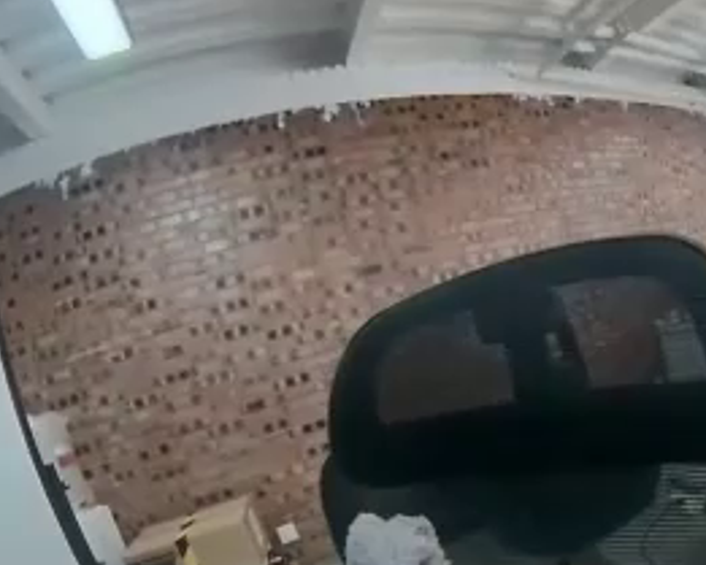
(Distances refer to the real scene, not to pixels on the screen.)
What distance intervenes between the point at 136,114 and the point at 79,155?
321 millimetres

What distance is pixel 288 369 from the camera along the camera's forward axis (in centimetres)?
179.5

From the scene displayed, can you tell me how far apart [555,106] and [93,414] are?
2940mm

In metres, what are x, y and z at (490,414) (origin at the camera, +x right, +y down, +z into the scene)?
(0.097, 0.091, 0.266)

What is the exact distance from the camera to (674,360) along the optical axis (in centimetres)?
18.7

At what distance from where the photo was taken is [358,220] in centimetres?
198.3

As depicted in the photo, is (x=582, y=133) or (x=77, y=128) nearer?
(x=77, y=128)

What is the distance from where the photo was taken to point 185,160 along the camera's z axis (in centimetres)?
191.8

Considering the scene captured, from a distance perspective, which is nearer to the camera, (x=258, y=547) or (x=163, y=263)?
(x=258, y=547)

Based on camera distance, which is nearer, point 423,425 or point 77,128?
point 423,425

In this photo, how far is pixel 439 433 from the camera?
0.292 metres

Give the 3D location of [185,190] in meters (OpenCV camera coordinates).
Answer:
(-0.755, -0.434, 1.888)

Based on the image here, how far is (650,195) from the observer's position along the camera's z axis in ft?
7.674

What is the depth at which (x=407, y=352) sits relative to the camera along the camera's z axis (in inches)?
12.23

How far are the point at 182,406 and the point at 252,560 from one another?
752mm

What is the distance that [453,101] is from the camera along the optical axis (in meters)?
2.203

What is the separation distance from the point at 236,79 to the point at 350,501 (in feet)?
7.043

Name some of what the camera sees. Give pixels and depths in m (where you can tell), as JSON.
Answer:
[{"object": "grey cloth", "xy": [401, 563]}, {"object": "headrest", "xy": [553, 352], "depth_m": 0.239}]
